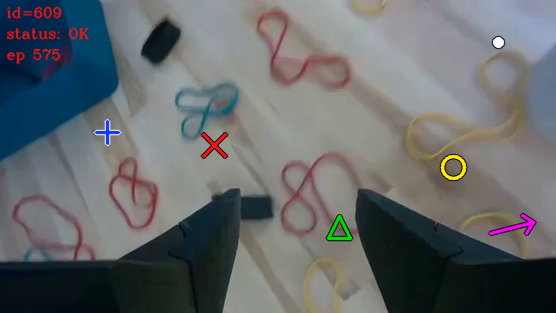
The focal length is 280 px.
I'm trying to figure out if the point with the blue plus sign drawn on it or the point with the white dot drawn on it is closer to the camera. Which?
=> The point with the white dot drawn on it, by the look of it.
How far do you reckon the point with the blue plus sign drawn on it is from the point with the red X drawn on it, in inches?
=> Around 5.8 inches, point to point.
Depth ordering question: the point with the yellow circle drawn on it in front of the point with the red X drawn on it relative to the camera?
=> Yes.
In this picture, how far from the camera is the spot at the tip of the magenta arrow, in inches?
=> Looks like 7.7 inches.
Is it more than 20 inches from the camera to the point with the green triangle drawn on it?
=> No.
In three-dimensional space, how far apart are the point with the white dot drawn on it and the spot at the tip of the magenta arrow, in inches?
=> Estimated: 5.7 inches.
